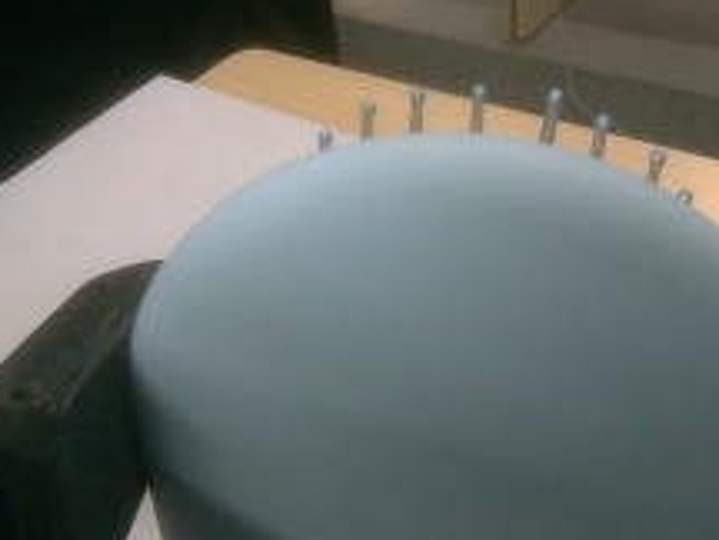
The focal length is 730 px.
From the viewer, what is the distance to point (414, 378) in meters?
0.07

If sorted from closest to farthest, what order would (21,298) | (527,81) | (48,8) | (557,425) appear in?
(557,425)
(21,298)
(48,8)
(527,81)

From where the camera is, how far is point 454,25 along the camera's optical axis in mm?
2030

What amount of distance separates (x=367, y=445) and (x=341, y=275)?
0.65 inches

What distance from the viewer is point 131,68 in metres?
1.45

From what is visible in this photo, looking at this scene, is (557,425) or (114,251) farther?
(114,251)

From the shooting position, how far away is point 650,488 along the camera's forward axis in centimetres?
6.8

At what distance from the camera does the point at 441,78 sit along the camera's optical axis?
1.84 metres

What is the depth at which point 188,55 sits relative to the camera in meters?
1.56

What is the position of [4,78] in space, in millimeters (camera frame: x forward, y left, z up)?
(1204, 594, 321)

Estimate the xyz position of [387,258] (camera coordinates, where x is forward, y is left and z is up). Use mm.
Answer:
(70, -3, 1)

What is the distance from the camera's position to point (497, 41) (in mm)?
1926

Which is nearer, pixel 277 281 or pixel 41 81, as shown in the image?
pixel 277 281

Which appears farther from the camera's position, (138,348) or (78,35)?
(78,35)

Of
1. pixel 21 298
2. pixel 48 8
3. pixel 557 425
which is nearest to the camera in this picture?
pixel 557 425

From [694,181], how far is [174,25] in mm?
1290

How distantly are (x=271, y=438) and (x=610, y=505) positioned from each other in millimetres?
33

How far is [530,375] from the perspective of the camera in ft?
0.22

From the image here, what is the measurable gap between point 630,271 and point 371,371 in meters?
0.03

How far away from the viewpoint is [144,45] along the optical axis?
1.45m

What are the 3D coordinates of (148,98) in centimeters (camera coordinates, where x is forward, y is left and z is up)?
(59.0, 17.3, 14.1)

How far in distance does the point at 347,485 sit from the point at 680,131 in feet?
5.53
